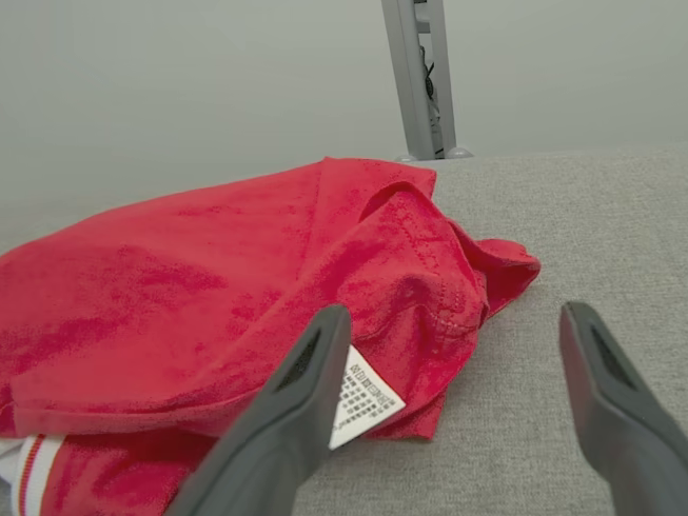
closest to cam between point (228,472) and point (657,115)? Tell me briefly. Point (228,472) sits closer.
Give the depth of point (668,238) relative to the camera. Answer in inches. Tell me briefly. It's roughly 10.0 inches from the lens.
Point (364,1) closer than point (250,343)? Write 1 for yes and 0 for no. 0
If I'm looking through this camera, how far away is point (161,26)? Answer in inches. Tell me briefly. It's roughly 26.5 inches from the lens.
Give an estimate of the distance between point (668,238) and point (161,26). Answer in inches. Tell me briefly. roughly 24.7 inches
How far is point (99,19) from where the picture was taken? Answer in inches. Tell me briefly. I'd say 26.9 inches.
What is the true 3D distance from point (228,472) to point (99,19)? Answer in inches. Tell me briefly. ~29.1 inches
